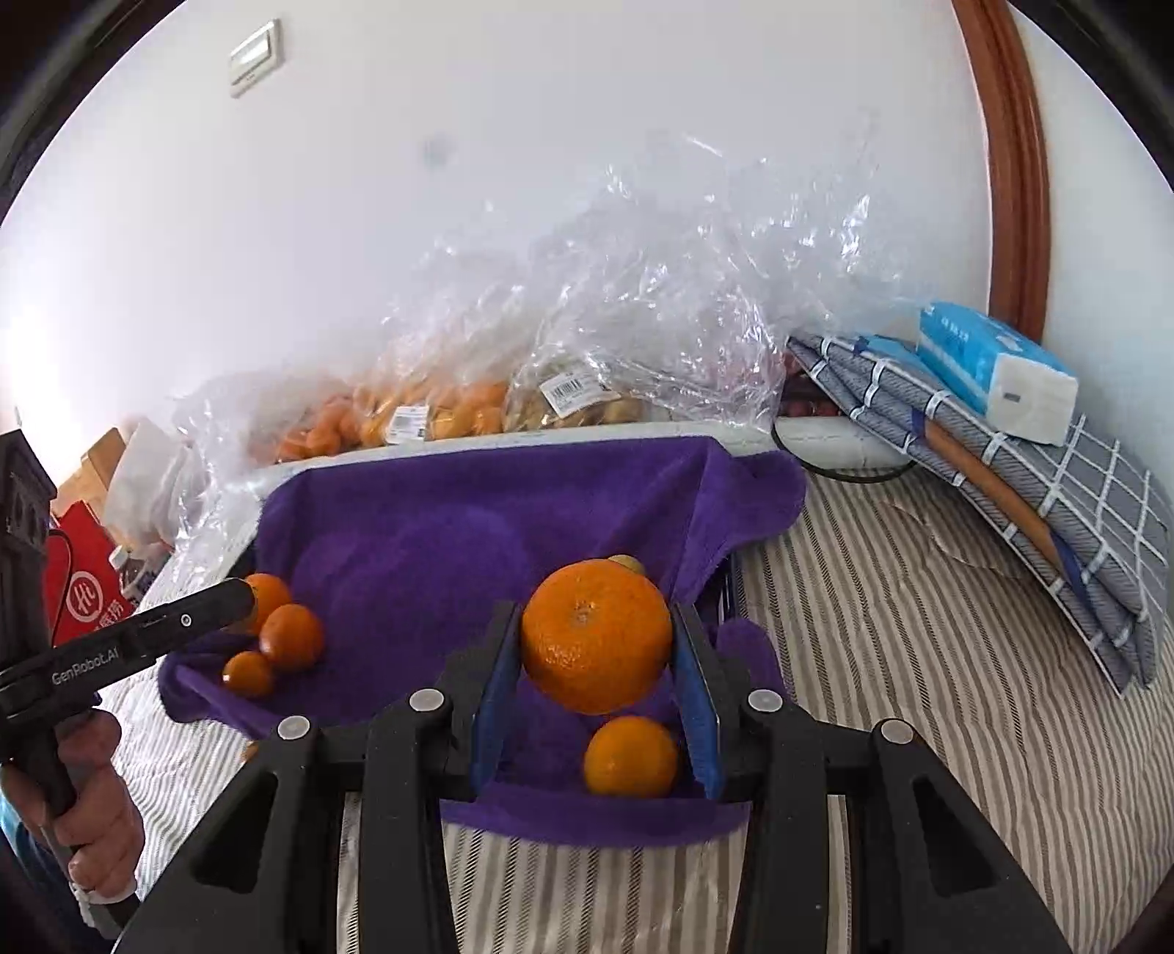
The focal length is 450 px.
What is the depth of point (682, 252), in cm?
27.9
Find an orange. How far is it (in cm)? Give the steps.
Pixel: (596, 627)
Endpoints: (529, 601), (660, 672)
Size in pixels = sqrt((660 - 529)^2 + (672 - 601)^2) = 149 px
Real size ≈ 3.7 cm
Depth = focal length * real size / size in pixels = 450 * 3.7 / 149 = 11.2 cm
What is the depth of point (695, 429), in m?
0.277
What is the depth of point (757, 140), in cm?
29.4
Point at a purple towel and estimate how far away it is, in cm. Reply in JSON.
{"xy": [401, 555], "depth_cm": 27.4}
